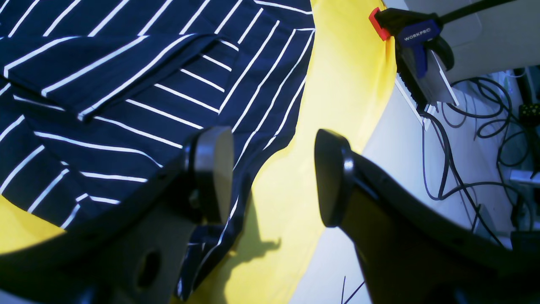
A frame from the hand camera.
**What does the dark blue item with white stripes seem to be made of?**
It seems to be made of fabric.

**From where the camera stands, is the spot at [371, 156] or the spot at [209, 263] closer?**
spot at [209, 263]

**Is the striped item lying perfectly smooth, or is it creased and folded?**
Creased and partly folded

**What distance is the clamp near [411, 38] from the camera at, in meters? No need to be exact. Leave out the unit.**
0.41

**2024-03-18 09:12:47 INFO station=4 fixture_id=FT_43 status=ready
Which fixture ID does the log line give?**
FT_43

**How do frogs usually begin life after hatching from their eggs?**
They usually begin life as tadpoles that swim in water.

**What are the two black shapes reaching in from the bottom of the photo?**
They are the fingers of the gripper.

